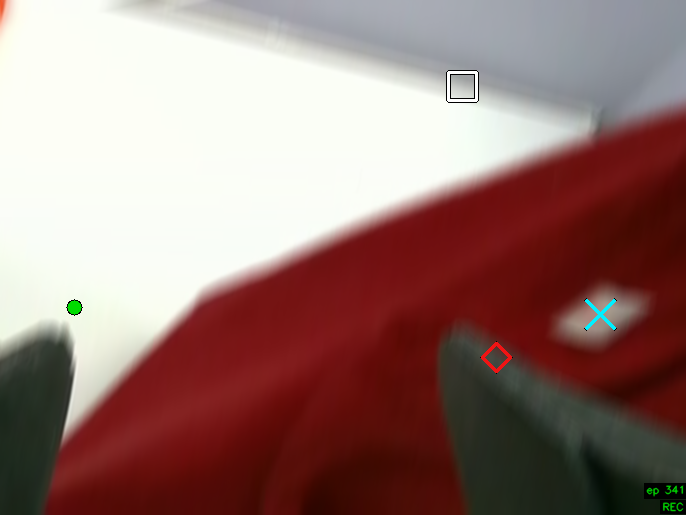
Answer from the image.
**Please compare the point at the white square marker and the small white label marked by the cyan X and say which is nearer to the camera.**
That would be the small white label marked by the cyan X.

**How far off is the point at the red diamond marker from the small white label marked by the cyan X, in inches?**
It's about 6.4 in.

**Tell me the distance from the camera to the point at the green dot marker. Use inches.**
18.1 in or so.

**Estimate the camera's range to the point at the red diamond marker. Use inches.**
Estimated at 4.9 in.

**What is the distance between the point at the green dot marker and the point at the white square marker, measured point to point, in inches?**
It's about 25.1 in.

